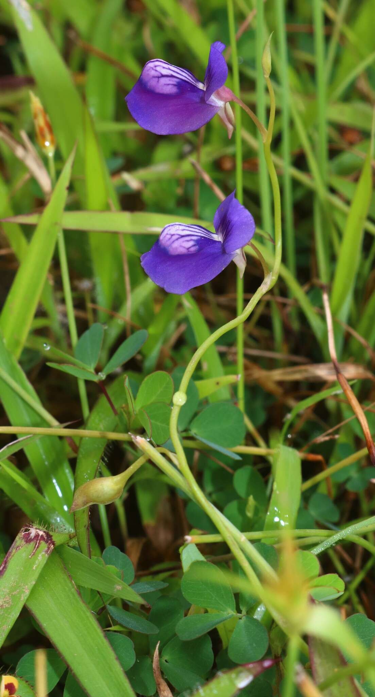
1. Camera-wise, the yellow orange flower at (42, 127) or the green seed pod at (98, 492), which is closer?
the green seed pod
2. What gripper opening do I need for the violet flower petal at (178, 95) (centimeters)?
~1.1 cm
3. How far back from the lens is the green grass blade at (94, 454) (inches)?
~4.4 in
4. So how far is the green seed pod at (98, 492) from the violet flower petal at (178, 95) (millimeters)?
~45 mm
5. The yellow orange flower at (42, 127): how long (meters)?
~0.011 m
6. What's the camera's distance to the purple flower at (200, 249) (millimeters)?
~92 mm
